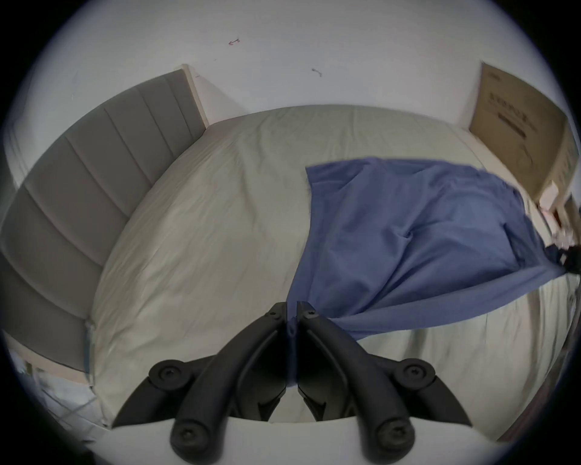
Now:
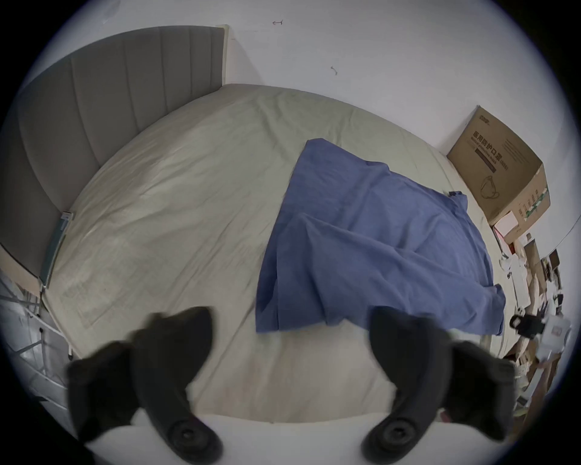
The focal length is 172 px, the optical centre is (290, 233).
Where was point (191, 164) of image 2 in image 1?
[169, 274]
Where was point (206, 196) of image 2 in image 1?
[188, 325]
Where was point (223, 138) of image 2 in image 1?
[197, 223]
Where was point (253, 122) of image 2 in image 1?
[230, 183]
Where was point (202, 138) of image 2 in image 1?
[177, 228]
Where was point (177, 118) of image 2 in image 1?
[157, 195]
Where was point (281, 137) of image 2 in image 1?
[264, 200]
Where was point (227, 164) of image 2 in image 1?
[202, 271]
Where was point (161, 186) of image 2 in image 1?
[148, 307]
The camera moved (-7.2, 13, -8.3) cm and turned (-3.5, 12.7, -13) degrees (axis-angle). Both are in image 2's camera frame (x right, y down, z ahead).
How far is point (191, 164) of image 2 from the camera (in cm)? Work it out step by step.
Same point in image 1: (169, 274)
Lens distortion: too large to triangulate
Estimated depth ≈ 26.6 cm
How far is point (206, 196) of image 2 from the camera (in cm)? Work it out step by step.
Same point in image 1: (188, 325)
Lens distortion: too large to triangulate
Estimated depth ≈ 23.4 cm
